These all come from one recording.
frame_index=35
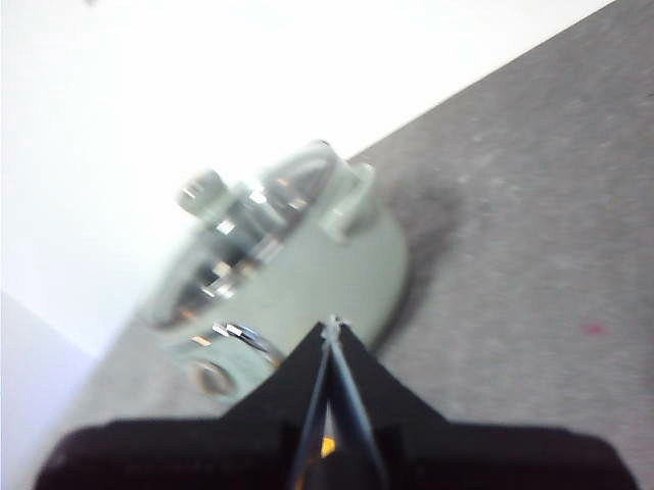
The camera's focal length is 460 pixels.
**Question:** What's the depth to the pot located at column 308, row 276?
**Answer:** ~0.35 meters

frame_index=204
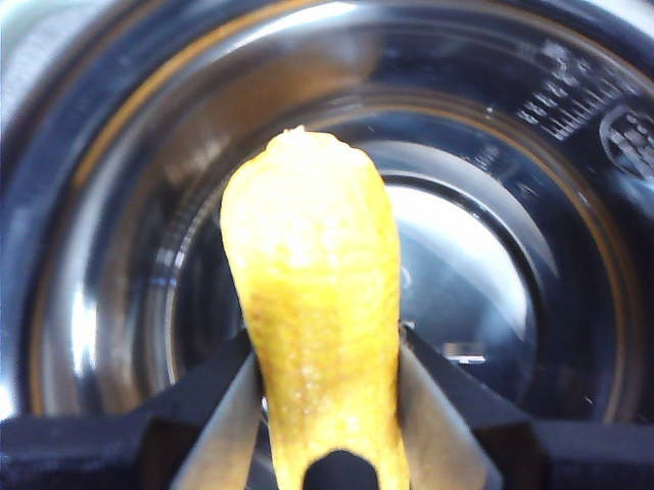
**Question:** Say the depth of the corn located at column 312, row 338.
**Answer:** ~0.10 meters

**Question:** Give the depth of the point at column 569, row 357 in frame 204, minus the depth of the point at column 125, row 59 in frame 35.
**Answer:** -0.58 meters

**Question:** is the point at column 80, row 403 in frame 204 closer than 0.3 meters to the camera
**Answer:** yes

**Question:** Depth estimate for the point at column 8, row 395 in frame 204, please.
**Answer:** ~0.12 meters

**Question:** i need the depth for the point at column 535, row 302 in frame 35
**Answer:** ~0.33 meters

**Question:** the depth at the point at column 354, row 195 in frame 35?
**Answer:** ~0.37 meters

